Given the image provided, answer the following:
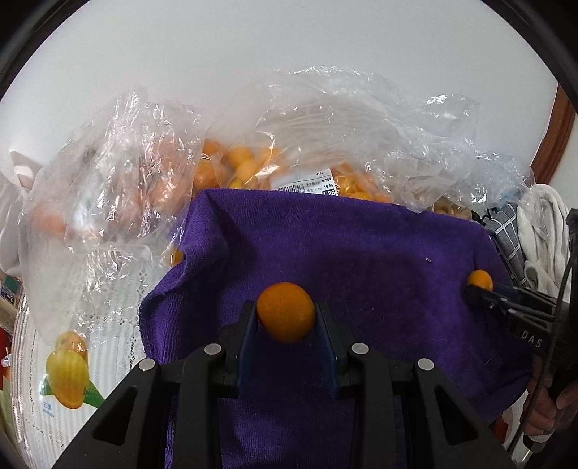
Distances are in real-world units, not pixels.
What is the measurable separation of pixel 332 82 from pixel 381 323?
0.732 feet

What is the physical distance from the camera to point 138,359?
0.112m

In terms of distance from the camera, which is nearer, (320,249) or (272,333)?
(272,333)

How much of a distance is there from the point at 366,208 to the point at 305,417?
0.165 metres

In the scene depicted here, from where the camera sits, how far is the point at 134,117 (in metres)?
0.128

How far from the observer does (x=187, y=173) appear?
0.155m

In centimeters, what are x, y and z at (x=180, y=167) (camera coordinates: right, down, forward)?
(-8.4, -6.6, 15.4)

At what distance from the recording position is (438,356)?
13.2cm

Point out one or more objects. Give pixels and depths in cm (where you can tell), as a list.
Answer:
- purple towel (325,245): 18.3 cm
- mango-print tablecloth (69,375)
- small orange kumquat (285,318): 10.4 cm

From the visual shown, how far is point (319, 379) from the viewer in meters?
0.120

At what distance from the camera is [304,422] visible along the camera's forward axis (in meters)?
0.102

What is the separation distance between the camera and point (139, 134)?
0.441 feet

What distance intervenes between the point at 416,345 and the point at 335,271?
90mm

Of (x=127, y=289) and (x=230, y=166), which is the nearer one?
(x=127, y=289)

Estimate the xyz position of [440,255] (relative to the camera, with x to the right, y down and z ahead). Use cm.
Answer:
(16.8, 0.6, 19.9)

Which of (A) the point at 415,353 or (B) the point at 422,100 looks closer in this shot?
(A) the point at 415,353

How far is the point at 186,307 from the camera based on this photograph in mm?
110

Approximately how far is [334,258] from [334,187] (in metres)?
0.065
